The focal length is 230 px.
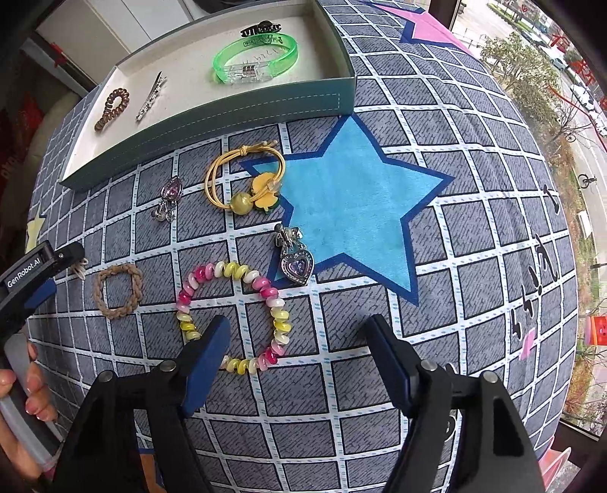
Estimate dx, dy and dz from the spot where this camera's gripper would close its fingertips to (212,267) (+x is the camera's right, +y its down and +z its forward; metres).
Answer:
(-0.051, -0.031, 0.001)

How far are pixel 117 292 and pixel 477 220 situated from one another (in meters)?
0.270

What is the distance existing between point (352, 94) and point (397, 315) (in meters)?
0.137

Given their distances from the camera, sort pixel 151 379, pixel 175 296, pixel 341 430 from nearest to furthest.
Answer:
pixel 151 379 → pixel 341 430 → pixel 175 296

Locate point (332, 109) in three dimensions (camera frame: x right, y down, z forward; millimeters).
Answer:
(24, -101, 133)

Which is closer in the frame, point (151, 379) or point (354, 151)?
point (151, 379)

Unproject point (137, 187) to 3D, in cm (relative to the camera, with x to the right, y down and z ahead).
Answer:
(-13.3, -6.0, 15.5)

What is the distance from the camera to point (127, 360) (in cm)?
13.7

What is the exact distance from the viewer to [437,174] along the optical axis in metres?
0.126

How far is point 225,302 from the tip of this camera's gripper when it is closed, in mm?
45

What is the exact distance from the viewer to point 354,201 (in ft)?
0.430

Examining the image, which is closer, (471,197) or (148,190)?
(471,197)

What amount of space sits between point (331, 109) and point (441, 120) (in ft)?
0.288

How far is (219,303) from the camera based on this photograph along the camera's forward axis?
0.133 m

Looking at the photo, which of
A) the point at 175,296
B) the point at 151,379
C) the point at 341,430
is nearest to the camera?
the point at 151,379

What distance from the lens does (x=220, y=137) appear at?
15.0 cm

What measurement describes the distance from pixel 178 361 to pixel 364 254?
0.106m

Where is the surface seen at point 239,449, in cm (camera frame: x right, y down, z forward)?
(-4.0, 13.3, 11.9)

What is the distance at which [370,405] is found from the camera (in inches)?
4.48

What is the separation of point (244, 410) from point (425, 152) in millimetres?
207

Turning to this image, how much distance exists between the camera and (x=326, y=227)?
0.131m

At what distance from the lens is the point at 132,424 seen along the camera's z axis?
0.184 feet

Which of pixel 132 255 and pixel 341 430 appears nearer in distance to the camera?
pixel 341 430

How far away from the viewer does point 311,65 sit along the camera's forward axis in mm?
146

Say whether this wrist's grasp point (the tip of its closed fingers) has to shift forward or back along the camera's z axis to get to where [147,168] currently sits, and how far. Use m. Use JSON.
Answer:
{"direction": "forward", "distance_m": 0.028}

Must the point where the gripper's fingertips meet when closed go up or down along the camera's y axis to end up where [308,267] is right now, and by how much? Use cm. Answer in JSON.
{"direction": "up", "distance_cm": 3.2}

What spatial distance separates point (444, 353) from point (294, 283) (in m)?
0.102
